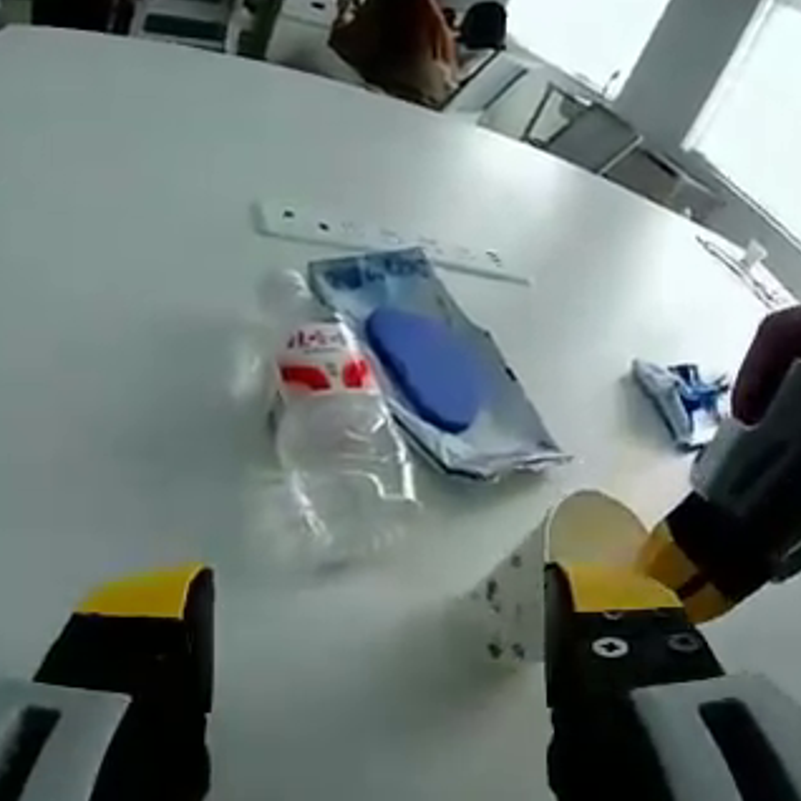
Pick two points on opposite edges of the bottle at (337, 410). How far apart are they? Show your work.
Physical size ≈ 13.0 cm
Edges: (335, 314), (341, 559)
Apparent size = √((341 − 335)² + (559 − 314)²) = 245 px
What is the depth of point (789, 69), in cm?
183.1
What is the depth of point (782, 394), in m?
0.15
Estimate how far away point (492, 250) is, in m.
0.58
